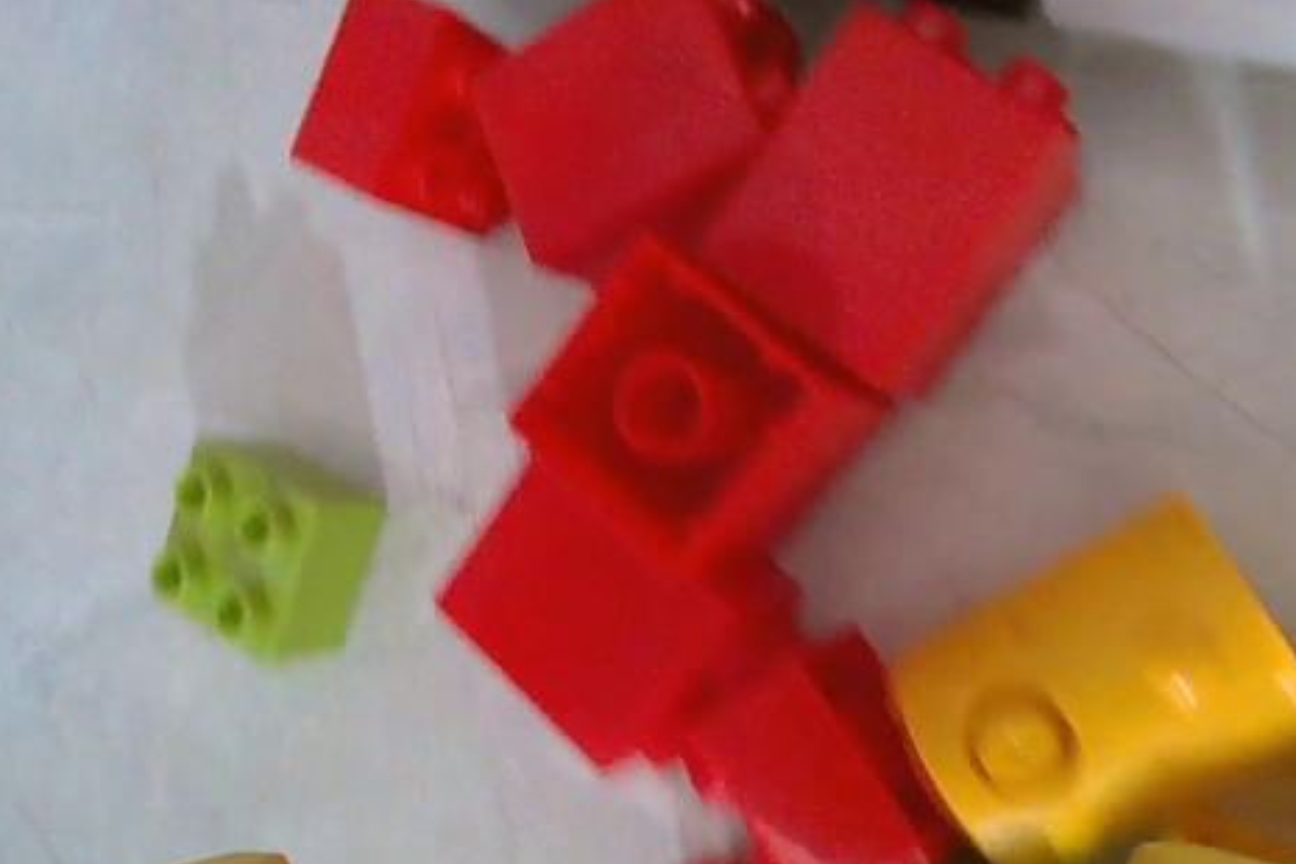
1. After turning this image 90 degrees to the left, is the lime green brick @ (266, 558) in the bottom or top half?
Bottom.
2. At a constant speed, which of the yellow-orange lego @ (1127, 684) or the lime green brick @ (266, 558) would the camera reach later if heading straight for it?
The lime green brick.
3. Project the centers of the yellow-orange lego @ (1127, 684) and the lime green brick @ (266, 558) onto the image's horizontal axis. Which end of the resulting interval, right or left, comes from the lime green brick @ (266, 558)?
Left.
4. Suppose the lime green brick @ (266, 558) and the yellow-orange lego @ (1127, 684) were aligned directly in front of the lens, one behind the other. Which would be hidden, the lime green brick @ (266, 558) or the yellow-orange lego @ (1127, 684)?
The lime green brick.
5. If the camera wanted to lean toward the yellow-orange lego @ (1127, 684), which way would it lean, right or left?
Right.
